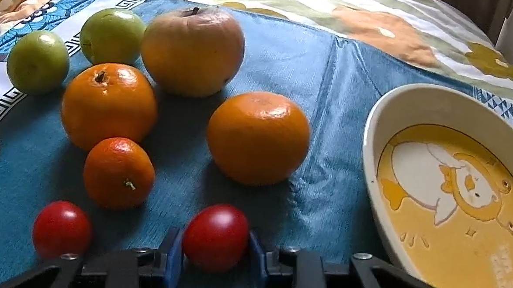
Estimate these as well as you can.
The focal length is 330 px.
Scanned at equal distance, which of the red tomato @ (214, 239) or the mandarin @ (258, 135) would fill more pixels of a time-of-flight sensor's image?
the mandarin
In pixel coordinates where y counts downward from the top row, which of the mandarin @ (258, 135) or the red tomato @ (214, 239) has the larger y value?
the red tomato
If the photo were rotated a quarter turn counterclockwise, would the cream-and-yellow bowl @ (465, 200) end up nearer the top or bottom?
top
